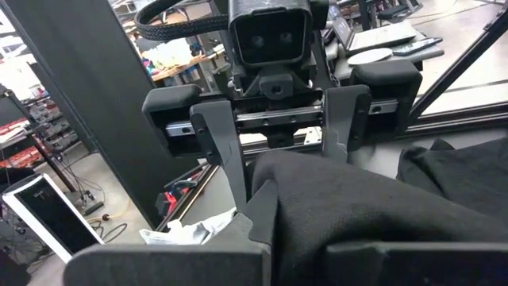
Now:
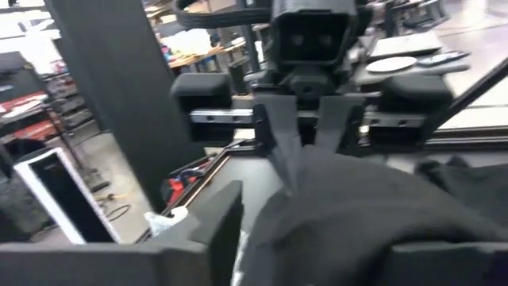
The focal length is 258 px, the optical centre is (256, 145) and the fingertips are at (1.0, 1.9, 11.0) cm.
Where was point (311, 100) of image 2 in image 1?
[283, 99]
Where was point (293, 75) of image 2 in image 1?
[260, 76]
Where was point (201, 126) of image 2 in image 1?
[178, 139]
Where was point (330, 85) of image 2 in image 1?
[298, 81]
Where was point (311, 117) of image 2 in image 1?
[285, 116]
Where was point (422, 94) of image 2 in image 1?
[390, 78]
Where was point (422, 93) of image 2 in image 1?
[390, 77]
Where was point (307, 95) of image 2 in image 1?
[277, 95]
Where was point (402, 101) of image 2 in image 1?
[373, 88]
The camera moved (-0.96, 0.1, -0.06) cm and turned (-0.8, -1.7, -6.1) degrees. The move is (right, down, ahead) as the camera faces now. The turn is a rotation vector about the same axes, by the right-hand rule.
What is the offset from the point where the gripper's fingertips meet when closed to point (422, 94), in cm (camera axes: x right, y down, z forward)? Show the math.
Match in image 1: (390, 78)
Lens distortion: small
With the camera's turn undone = (390, 78) rotated by (0.8, 1.7, 6.1) degrees = (407, 88)
Disparity in x = 407 − 422 = -15 px
Pixels from centre = 407 − 256 = 151 px
Depth = (focal length × move right − pixels from centre × move ahead) ÷ disparity = (258 × (-0.96) − 151 × (-0.06)) ÷ (-15) = (-247.68 − (-9.06)) ÷ (-15) = -238.62 ÷ (-15) = 15.9 cm
Right of the camera ≈ 10.4 cm
Down from the camera ≈ -3.2 cm
From the fingertips = (right, down, depth) − fingertips = (10.4, -3.2, 15.9) − (1.0, 1.9, 11.0) = (9.4, -5.1, 4.9) cm
Would the fingertips close on that exact spot? no
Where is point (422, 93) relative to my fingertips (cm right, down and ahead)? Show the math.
Match in image 1: (390, 77)
Lens distortion: small, but the parallax is too slight for a reliable depth
Depth by eye ≈ 16.2 cm
Right of the camera ≈ 10.6 cm
Down from the camera ≈ -3.3 cm
From the fingertips = (right, down, depth) − fingertips = (10.6, -3.3, 16.2) − (1.0, 1.9, 11.0) = (9.6, -5.2, 5.2) cm
Would the fingertips close on that exact spot? no
